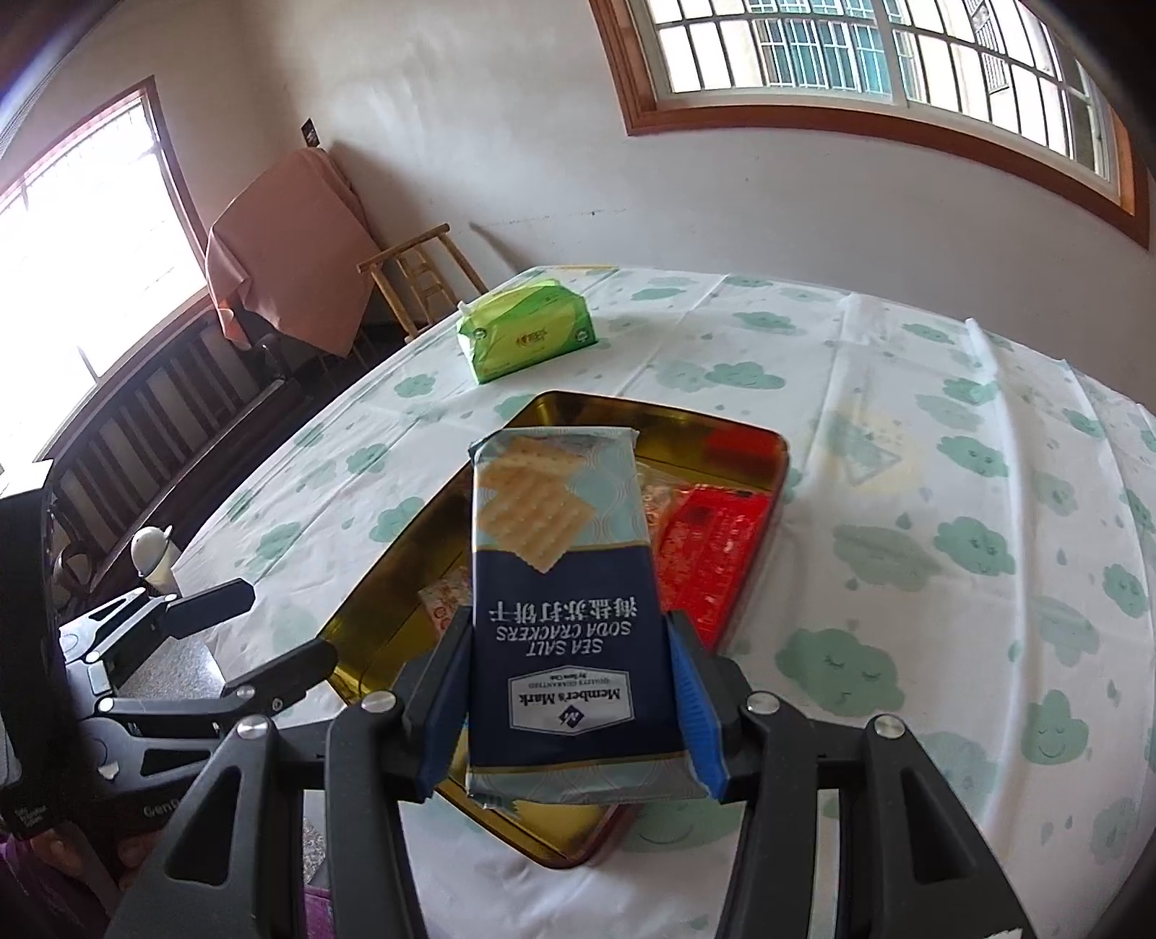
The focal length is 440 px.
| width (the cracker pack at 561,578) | 5.0cm |
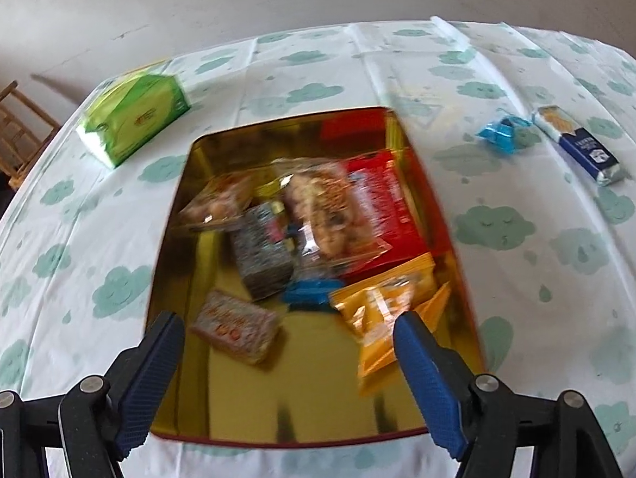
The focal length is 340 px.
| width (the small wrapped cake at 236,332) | 3.4cm |
